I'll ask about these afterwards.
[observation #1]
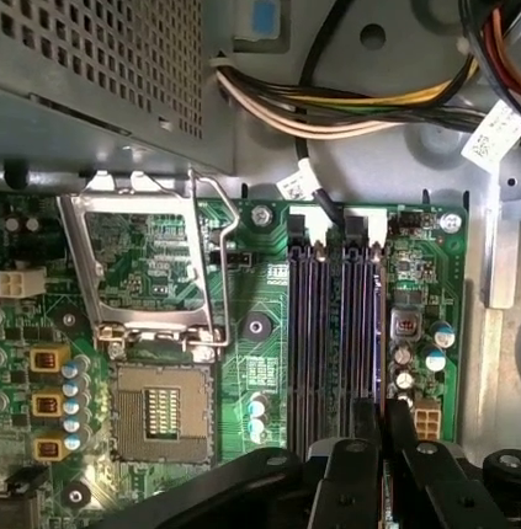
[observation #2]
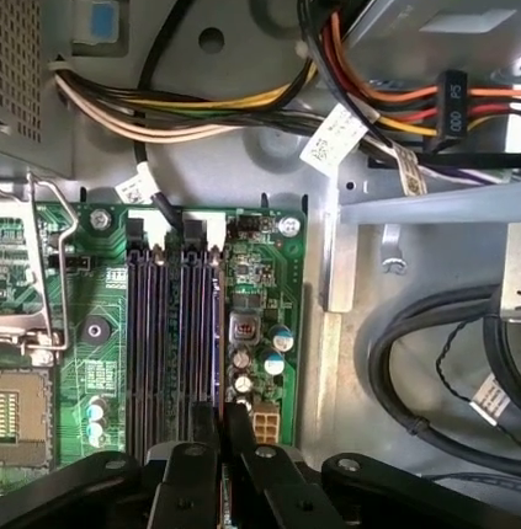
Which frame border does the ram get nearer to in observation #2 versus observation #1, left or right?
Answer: left
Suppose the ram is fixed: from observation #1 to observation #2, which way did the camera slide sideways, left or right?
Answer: right
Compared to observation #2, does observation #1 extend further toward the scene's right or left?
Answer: left
